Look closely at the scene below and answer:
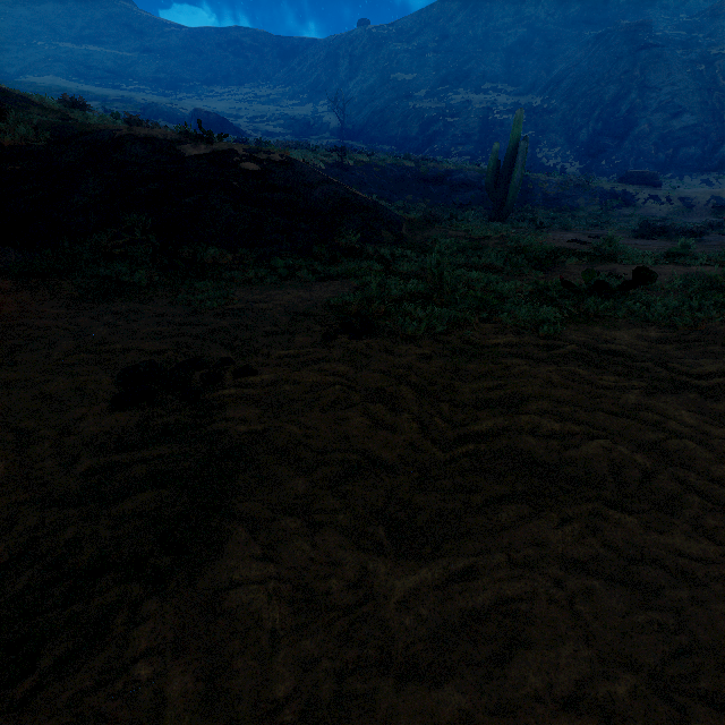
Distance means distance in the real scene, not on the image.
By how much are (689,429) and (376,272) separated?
4.47m

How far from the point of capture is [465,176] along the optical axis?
73.9 ft

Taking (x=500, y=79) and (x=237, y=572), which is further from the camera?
(x=500, y=79)

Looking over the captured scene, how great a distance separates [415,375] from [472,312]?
154 cm

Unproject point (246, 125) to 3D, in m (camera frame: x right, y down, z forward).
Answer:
(-17.66, -36.09, 55.12)

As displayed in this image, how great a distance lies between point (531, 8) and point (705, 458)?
3385 inches

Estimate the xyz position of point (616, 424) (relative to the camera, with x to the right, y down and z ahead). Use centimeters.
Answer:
(134, 33, 191)

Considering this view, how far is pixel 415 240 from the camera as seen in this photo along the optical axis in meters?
9.73

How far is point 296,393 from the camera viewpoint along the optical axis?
221cm

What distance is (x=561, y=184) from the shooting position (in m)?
23.2

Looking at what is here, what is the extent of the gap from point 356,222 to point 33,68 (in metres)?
94.6

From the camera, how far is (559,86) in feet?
151

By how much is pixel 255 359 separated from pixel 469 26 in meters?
88.5

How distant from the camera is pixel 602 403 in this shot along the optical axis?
6.90 ft

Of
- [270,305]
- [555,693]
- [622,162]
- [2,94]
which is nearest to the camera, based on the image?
[555,693]

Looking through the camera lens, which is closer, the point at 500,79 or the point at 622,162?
the point at 622,162

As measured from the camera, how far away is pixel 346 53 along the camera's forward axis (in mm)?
72500

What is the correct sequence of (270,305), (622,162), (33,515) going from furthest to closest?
(622,162) > (270,305) > (33,515)

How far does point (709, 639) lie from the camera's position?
3.15ft

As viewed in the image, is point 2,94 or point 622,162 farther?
point 622,162

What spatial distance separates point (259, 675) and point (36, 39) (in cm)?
11490

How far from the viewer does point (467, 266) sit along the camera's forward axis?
691 centimetres

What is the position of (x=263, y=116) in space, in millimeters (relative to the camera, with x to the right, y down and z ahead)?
(-16107, -40038, 58906)
